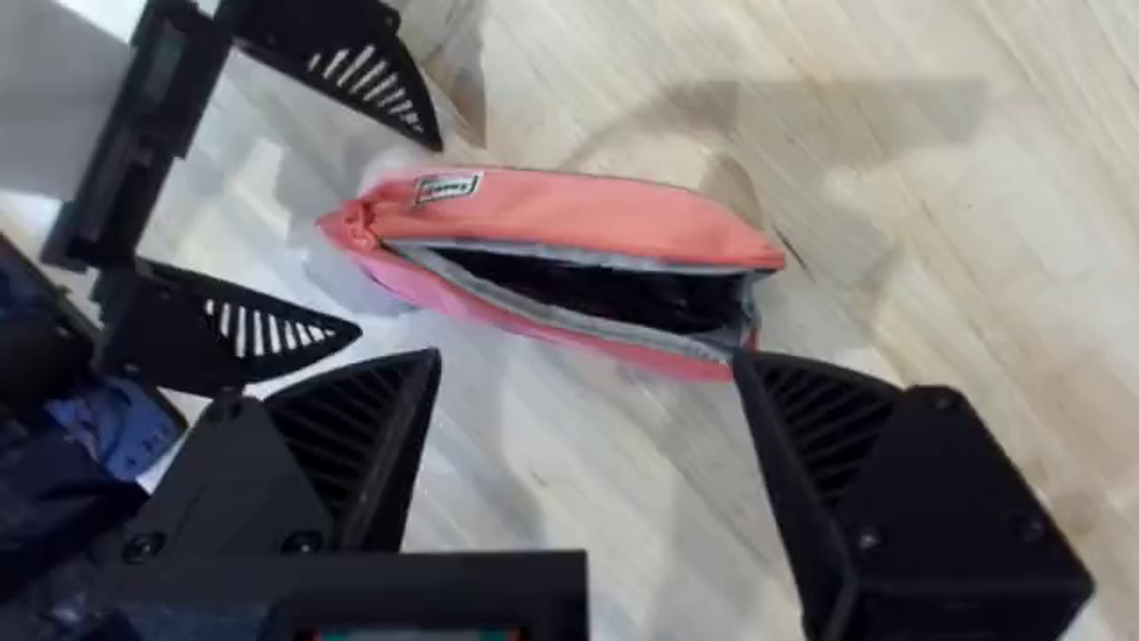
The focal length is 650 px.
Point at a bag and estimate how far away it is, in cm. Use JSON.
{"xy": [634, 237], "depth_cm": 28.4}
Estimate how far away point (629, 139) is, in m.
0.355
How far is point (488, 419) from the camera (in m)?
0.413
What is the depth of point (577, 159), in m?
0.362
